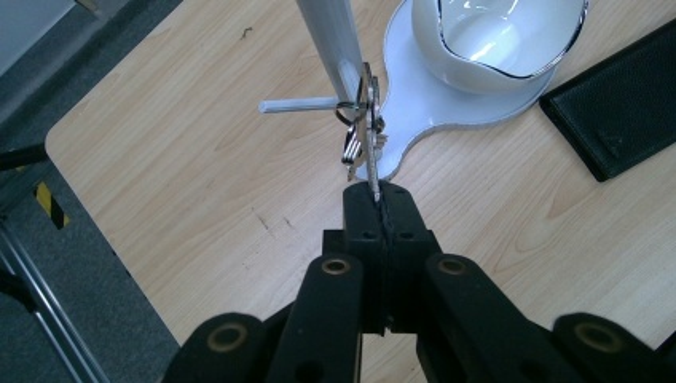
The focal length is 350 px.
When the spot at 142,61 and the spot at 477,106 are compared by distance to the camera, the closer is the spot at 477,106.
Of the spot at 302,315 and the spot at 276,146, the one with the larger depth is the spot at 276,146.
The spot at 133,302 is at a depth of 103 centimeters.
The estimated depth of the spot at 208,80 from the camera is 40 centimeters.
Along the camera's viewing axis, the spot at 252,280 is 35 centimeters out.
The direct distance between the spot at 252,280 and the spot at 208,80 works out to 23 centimeters.
